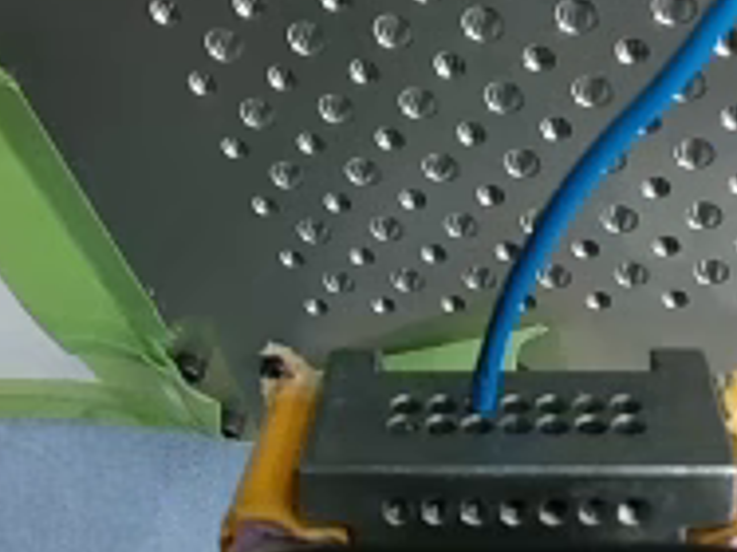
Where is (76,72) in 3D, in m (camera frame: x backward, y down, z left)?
(-0.287, -0.048, 0.068)

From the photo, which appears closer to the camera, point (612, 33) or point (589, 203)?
point (612, 33)

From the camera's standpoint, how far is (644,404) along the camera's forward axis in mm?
109

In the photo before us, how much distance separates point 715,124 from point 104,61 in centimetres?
14.0

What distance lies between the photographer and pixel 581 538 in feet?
0.340

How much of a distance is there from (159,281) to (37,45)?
3.29 inches

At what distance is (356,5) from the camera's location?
0.252 meters

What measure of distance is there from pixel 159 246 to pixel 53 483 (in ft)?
0.563

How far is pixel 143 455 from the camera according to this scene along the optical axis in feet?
1.473

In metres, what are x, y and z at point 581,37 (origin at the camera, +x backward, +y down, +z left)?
(-0.244, -0.050, -0.044)

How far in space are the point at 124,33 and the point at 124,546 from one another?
0.273 m

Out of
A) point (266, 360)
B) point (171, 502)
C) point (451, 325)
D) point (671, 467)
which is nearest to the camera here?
point (671, 467)

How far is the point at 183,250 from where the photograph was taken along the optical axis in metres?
0.330

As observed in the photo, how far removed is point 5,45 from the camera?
0.286 metres

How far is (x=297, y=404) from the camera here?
11.7 cm

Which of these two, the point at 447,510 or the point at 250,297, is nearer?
the point at 447,510

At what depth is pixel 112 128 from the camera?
0.980 feet
